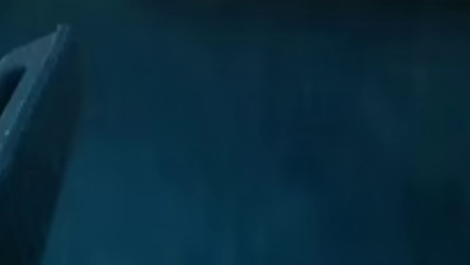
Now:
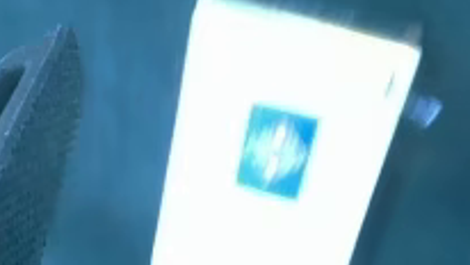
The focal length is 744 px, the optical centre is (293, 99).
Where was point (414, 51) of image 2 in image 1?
out of view
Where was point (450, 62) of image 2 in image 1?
out of view
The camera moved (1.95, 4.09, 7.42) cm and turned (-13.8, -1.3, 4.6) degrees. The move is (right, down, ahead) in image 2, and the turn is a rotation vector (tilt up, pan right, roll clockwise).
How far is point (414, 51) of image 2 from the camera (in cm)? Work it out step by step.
Same point in image 1: out of view, so can't triangulate
Depth ≈ 20.1 cm
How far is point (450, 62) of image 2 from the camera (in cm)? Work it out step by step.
Same point in image 1: out of view, so can't triangulate
Depth ≈ 21.7 cm
